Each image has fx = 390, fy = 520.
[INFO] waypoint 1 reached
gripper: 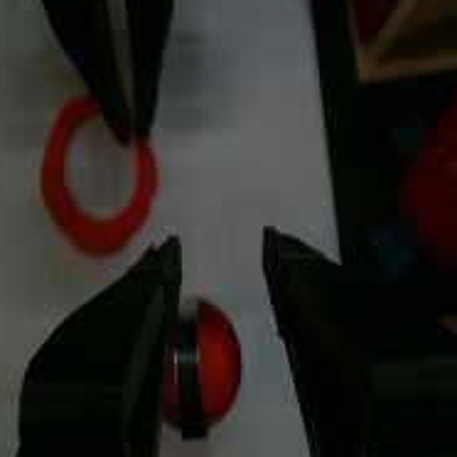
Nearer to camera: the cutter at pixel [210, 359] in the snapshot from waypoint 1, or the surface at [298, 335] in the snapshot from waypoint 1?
The surface at [298, 335] in the snapshot from waypoint 1 is nearer the lens.
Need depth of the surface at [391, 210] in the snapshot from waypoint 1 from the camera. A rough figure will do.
The depth is 251 mm.
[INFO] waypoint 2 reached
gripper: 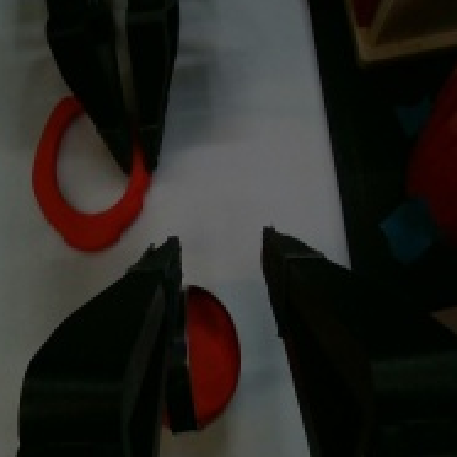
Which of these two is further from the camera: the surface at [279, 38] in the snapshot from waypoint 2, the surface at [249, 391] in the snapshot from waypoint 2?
The farther one is the surface at [279, 38] in the snapshot from waypoint 2.
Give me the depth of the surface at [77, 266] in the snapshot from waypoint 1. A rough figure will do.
The camera is 235 mm from the surface at [77, 266] in the snapshot from waypoint 1.
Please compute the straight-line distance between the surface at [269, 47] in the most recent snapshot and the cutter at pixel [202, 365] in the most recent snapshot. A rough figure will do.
They're about 155 mm apart.
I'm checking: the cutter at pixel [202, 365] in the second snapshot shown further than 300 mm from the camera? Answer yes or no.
No.
